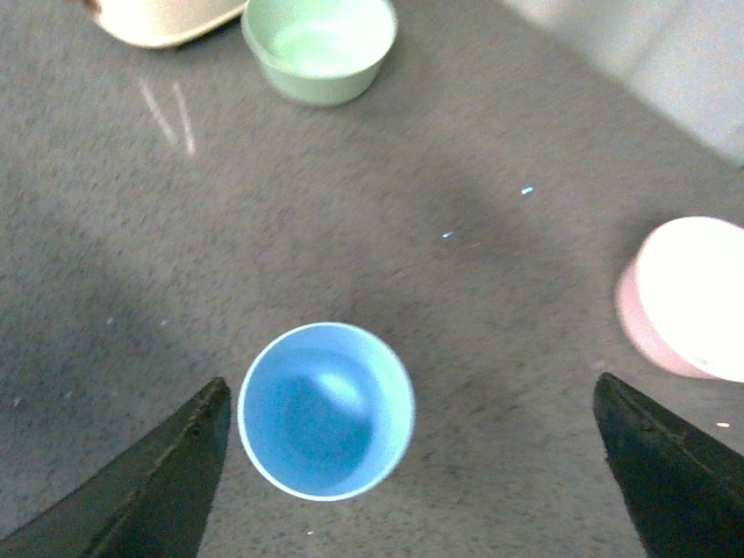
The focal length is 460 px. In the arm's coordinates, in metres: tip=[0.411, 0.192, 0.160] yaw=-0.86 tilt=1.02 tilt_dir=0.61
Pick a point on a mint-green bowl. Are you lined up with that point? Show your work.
Mint-green bowl: pixel (319, 49)
Where the gripper would land, going straight down: (327, 479)
Error right in the image ≈ -0.030 m
Error up in the image ≈ 0.359 m
Image right, in the arm's axes = (cos(yaw), sin(yaw)) = (cos(-0.86), sin(-0.86)) = (0.652, -0.758)
Image up, in the arm's axes = (-sin(yaw), cos(yaw)) = (0.758, 0.652)
Move = error right × image right + error up × image up = -0.030 × (0.652, -0.758) + 0.359 × (0.758, 0.652) = (0.253, 0.257) m
New position = tip + move = (0.411, 0.192) + (0.253, 0.257) = (0.664, 0.449) m
Distance to move = √(0.253² + 0.257²) = 0.361 m
Lined up (within 0.02 m)? 0.361 ≥ 0.02, so no
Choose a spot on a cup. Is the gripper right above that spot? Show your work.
Cup: pixel (327, 409)
Where the gripper would land, going straight down: (327, 479)
Error right in the image ≈ -0.004 m
Error up in the image ≈ 0.040 m
Image right, in the arm's axes = (cos(yaw), sin(yaw)) = (cos(-0.86), sin(-0.86)) = (0.652, -0.758)
Image up, in the arm's axes = (-sin(yaw), cos(yaw)) = (0.758, 0.652)
Move = error right × image right + error up × image up = -0.004 × (0.652, -0.758) + 0.040 × (0.758, 0.652) = (0.028, 0.029) m
New position = tip + move = (0.411, 0.192) + (0.028, 0.029) = (0.439, 0.221) m
Distance to move = √(0.028² + 0.029²) = 0.040 m
Lined up (within 0.02 m)? 0.040 ≥ 0.02, so no
